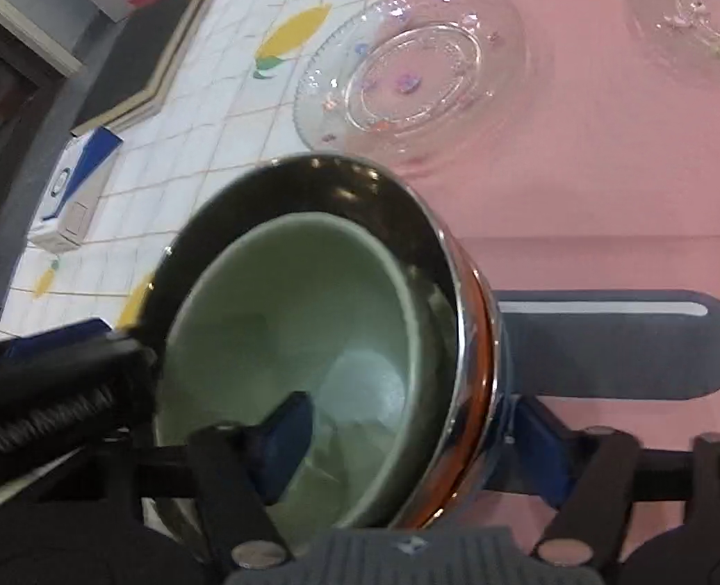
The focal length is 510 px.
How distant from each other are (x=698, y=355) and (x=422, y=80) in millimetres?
207

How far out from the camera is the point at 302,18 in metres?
0.38

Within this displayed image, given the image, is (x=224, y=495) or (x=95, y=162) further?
(x=95, y=162)

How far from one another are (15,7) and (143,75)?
2210 mm

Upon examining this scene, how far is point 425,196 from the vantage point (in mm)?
247

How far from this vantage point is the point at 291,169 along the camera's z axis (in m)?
0.15

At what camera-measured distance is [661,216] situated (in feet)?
0.61

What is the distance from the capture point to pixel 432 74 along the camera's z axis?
0.28 metres

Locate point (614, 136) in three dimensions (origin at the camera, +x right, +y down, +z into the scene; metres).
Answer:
(0.114, -0.071, 0.208)

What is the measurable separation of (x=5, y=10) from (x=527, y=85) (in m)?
2.55

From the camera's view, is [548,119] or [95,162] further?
[95,162]

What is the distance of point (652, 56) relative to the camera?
0.21 meters

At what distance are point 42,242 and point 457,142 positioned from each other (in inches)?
15.67

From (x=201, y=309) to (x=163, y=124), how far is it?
325 mm

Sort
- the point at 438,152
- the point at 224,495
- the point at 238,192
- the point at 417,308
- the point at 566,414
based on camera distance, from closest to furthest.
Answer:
1. the point at 224,495
2. the point at 417,308
3. the point at 238,192
4. the point at 566,414
5. the point at 438,152

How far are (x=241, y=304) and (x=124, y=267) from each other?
245mm

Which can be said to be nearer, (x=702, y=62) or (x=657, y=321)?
(x=657, y=321)

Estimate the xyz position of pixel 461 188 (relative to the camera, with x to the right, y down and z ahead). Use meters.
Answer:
(0.047, -0.049, 0.239)

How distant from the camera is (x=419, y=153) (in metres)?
0.26

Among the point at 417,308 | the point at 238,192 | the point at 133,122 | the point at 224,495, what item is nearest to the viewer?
the point at 224,495

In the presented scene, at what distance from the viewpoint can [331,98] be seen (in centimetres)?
31.3

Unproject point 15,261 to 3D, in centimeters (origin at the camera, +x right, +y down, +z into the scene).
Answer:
(-124.3, -10.1, 157.7)

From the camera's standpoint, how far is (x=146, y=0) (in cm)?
167.7
